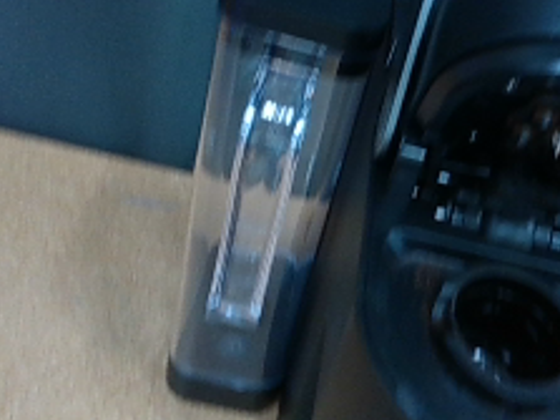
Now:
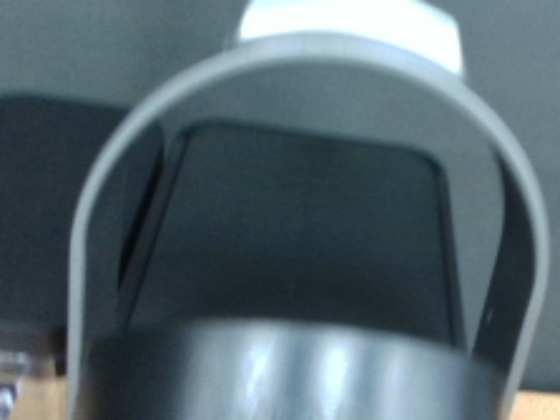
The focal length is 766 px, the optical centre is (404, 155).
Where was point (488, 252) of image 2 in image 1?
out of view
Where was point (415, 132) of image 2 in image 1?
hidden
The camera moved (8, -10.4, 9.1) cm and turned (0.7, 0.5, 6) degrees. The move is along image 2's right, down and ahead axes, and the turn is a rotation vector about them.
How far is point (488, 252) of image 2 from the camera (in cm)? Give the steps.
In image 1: out of view, so can't triangulate
Estimated depth ≈ 58.4 cm
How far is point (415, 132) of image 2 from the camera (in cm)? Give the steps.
In image 1: hidden, so can't triangulate
Estimated depth ≈ 52.8 cm
